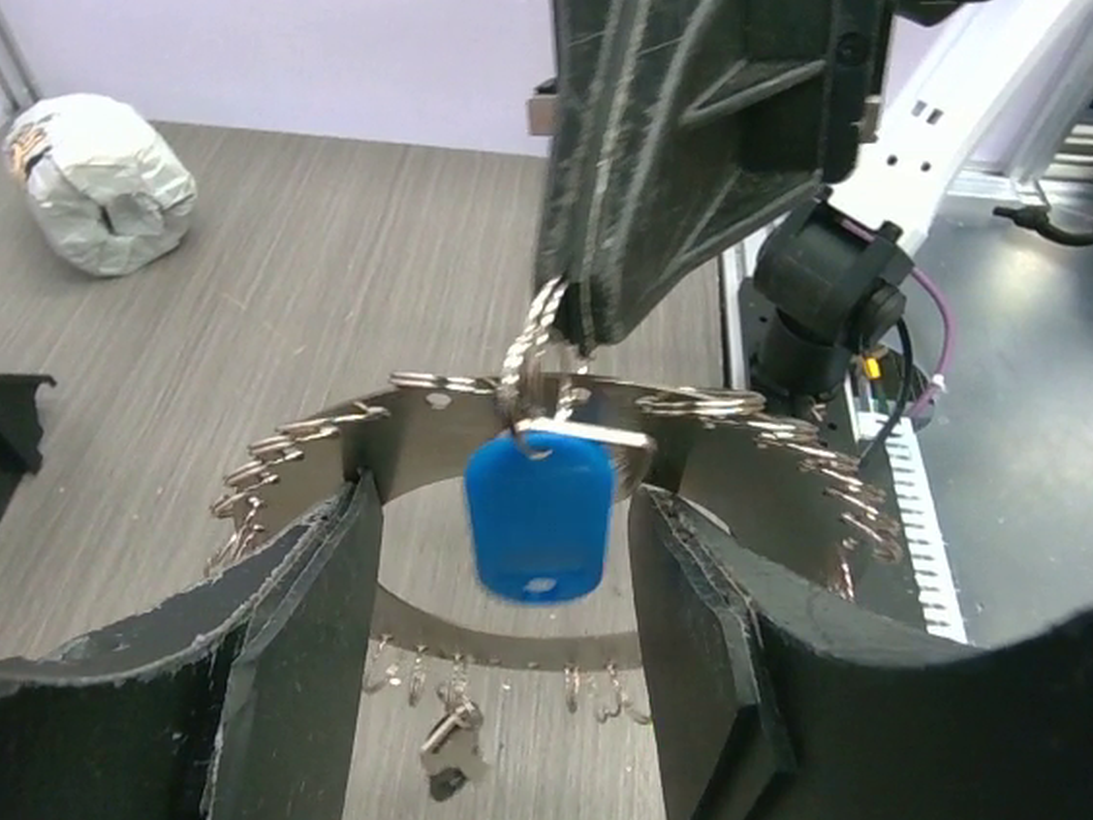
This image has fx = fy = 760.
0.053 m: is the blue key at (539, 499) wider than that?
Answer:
No
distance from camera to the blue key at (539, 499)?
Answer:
4.7 in
